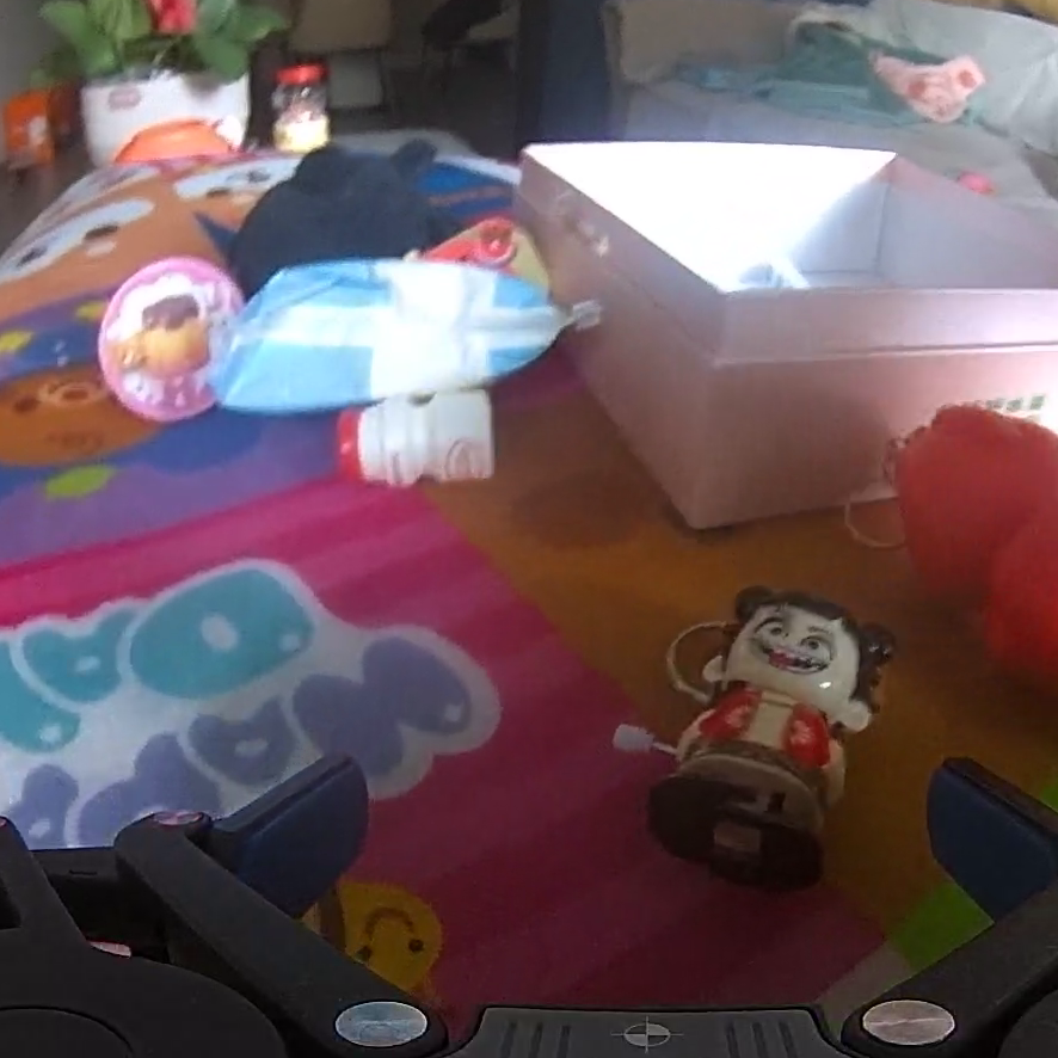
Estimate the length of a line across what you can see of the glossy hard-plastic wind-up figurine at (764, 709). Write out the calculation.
Real size ≈ 5.6 cm
Edges: (717, 876), (798, 592)
Apparent size = √((798 − 717)² + (876 − 592)²) = 295 px
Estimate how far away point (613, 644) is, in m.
0.205
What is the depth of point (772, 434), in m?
0.232
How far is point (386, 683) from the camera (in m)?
0.189
